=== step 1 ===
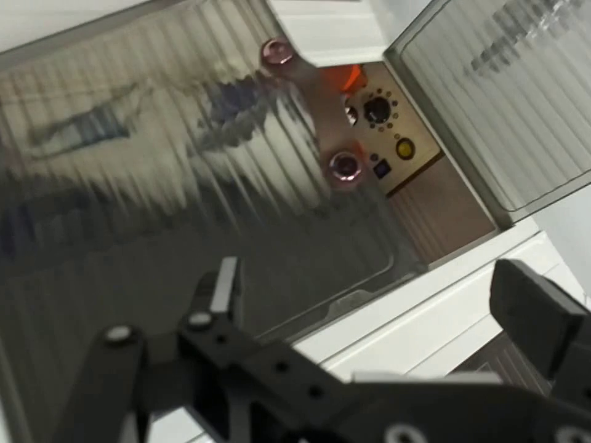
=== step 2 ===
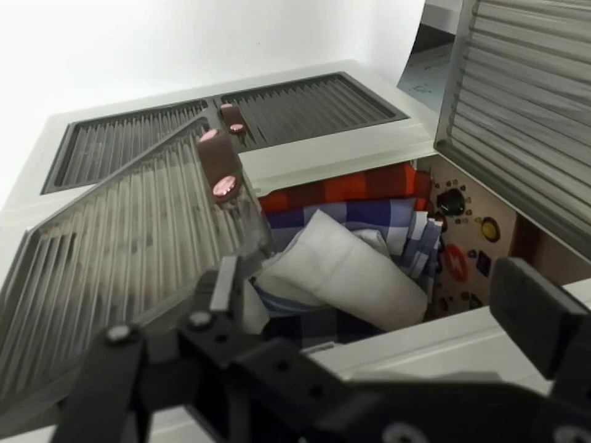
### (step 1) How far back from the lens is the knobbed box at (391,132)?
47.9 cm

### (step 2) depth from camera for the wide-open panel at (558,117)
31.6 cm

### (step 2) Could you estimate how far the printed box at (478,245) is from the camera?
43.3 cm

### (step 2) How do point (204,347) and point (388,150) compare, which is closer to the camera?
point (204,347)

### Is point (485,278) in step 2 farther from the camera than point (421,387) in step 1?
yes

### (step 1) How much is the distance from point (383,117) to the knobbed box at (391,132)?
1.8 cm

